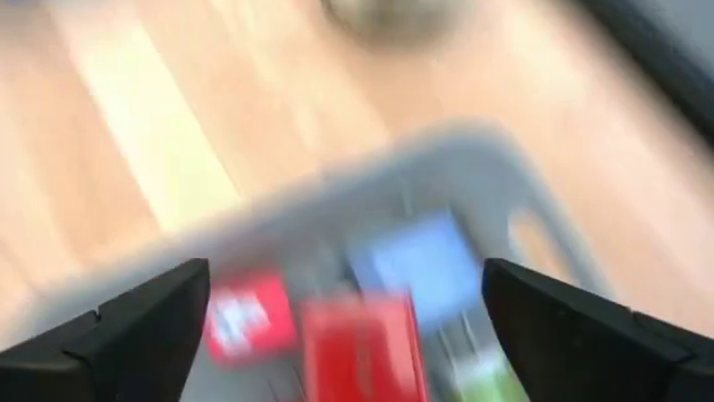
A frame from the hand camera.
I need to point straight at the red plug block @ (x=364, y=362). How much left/right, how much up/down? (in metres) Answer in JSON. Count right and down as positive.
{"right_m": 0.012, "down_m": 0.059}
How far does the hand have to reach forward to get level with the blue block @ (x=419, y=261)? (in metres) Answer in JSON.
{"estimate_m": 0.072}
What's the camera depth reading for the red plug block @ (x=364, y=362)? (in metres) Answer in JSON.
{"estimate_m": 0.161}
Looking at this frame, should the TCP go left to align with the blue block @ (x=419, y=261)? Answer in JSON.
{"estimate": false}
